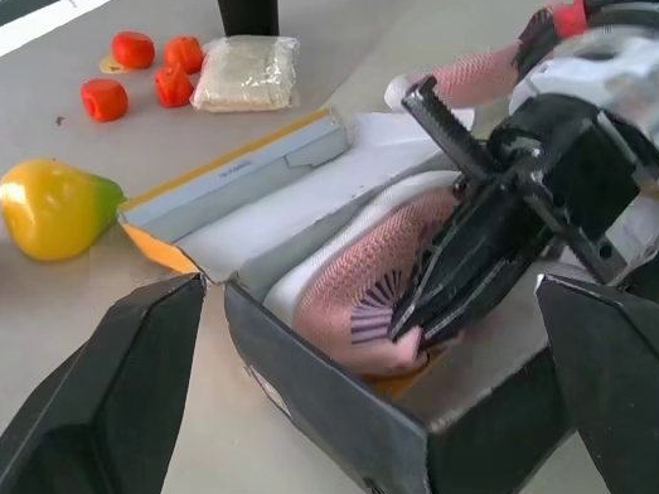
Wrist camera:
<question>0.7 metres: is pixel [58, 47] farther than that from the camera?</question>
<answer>Nope</answer>
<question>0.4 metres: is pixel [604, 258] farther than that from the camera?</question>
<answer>Nope</answer>
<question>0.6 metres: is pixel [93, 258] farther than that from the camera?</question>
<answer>Nope</answer>
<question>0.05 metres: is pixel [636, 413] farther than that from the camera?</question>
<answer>Yep</answer>
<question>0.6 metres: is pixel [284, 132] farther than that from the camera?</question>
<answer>Nope</answer>
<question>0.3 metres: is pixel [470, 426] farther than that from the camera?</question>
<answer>Nope</answer>
